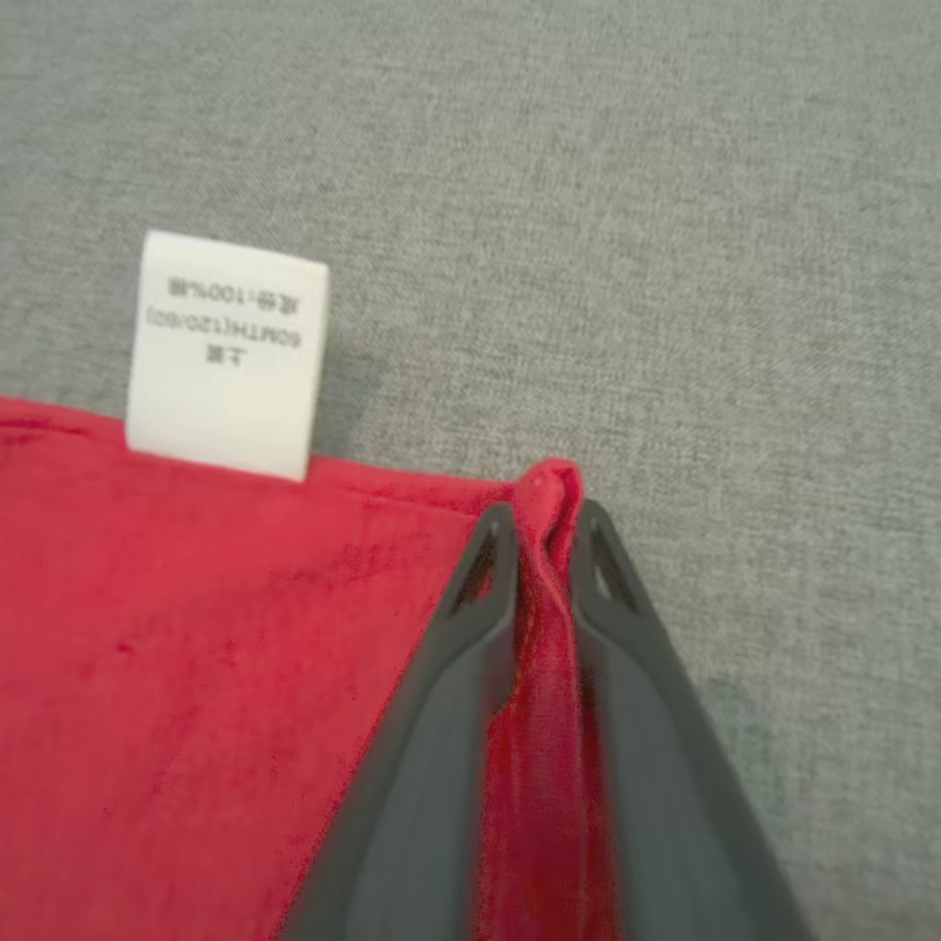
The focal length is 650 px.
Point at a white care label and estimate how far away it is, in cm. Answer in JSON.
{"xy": [231, 309], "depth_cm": 9.2}
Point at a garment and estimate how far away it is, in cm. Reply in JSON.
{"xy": [51, 642], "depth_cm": 9.1}
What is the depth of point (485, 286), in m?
0.119
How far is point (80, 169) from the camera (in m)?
0.132
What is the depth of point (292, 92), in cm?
14.2
